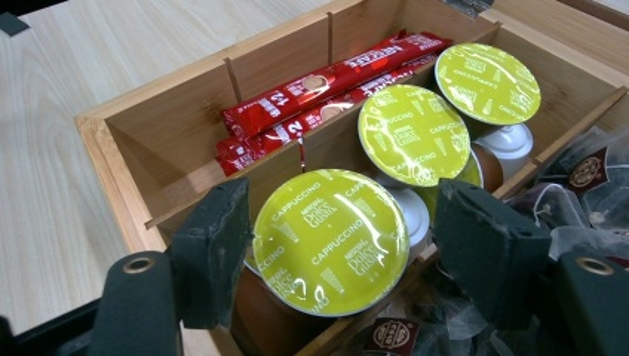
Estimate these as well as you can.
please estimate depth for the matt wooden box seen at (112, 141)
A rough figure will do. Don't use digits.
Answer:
Fifteen centimetres.
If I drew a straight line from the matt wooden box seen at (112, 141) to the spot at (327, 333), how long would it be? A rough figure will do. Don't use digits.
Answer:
Thirteen centimetres.
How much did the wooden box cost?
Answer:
Can't tell from the photo
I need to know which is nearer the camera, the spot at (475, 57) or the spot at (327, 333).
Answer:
The spot at (327, 333).
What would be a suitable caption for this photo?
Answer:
A robot gripper reaches over a wooden box of coffee capsules and red stick packets.
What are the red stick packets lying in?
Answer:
A compartment of the wooden box
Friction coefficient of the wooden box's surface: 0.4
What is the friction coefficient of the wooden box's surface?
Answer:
0.4
